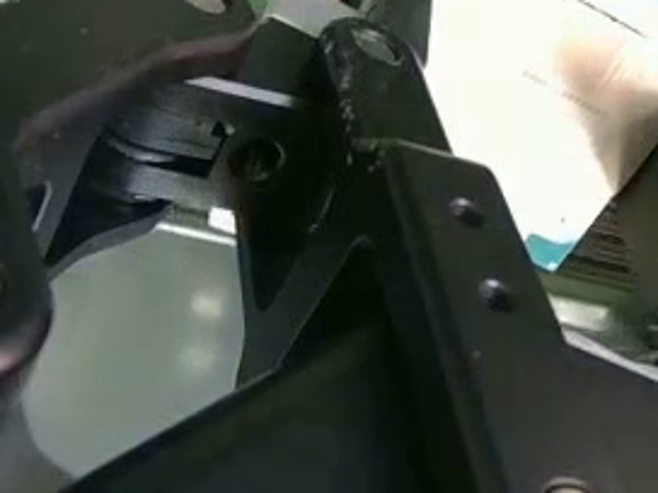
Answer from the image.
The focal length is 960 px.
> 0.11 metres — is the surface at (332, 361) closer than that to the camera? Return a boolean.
true
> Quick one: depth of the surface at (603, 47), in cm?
It's about 13.7 centimetres away.
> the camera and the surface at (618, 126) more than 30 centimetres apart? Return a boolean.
false
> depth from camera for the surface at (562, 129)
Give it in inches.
The camera is 5.6 inches from the surface at (562, 129).
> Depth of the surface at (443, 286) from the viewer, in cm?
The depth is 7.9 centimetres.
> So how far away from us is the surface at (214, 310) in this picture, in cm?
Estimated at 27.3 centimetres.
